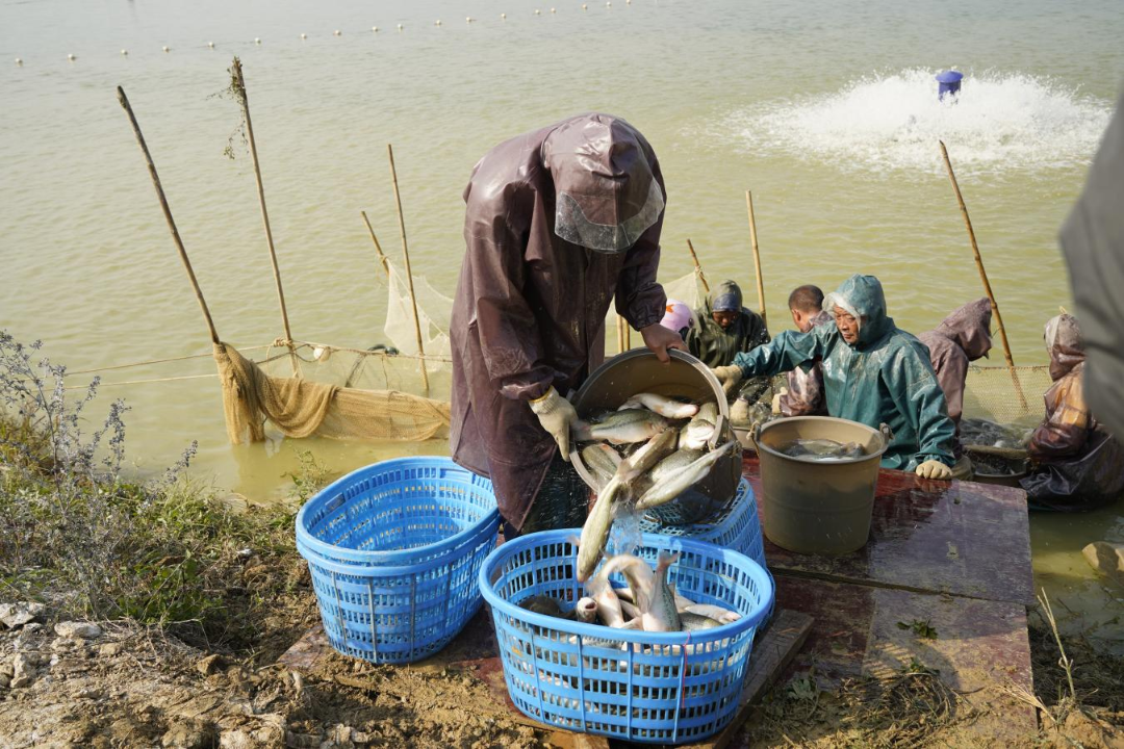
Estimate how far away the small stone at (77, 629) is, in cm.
350.2
